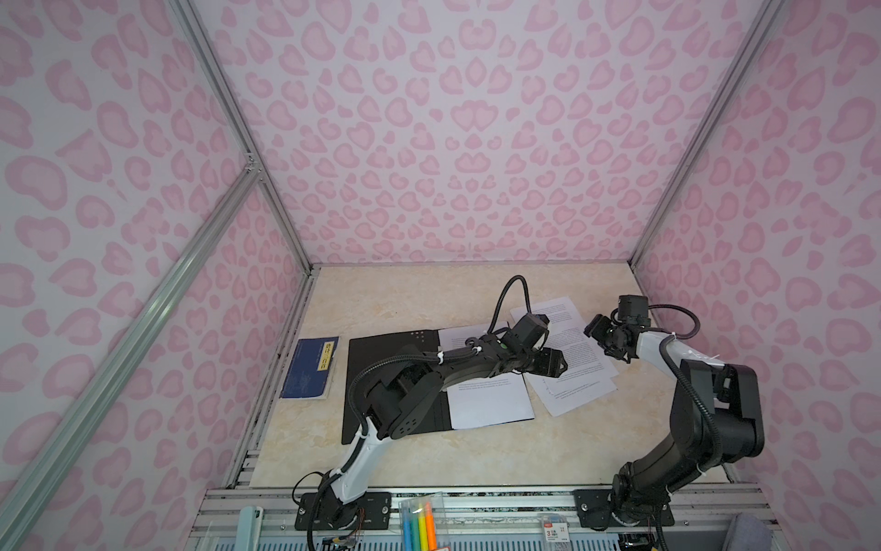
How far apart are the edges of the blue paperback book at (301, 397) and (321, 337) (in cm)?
17.6
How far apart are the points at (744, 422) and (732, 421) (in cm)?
1.6
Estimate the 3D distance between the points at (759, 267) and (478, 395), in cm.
72.0
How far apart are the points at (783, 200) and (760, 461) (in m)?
0.576
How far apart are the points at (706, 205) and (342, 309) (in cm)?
110.3
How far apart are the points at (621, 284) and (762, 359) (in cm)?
48.0
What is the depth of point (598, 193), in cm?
105.6
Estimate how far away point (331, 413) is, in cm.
89.4
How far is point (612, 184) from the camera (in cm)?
103.4
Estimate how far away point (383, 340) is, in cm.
104.2
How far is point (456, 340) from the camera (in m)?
1.027
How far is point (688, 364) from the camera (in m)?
0.494
